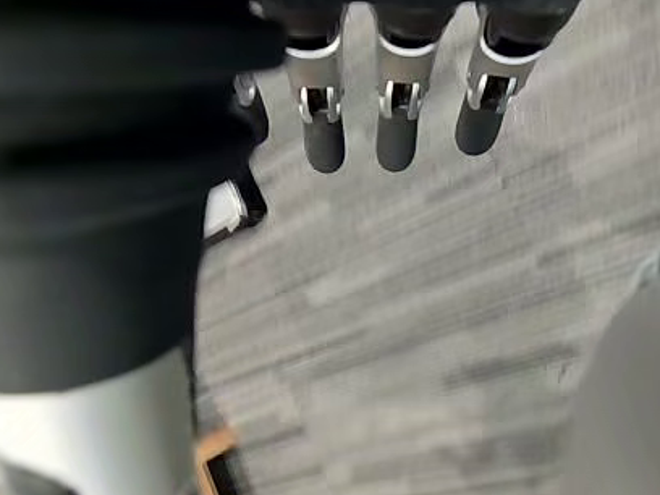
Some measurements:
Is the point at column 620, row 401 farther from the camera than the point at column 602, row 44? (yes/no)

no

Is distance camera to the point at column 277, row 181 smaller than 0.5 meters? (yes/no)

no

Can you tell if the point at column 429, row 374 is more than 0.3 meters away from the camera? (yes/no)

yes

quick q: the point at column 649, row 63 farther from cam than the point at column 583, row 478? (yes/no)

yes

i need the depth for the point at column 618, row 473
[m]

0.143

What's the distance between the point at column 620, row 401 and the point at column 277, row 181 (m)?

0.697

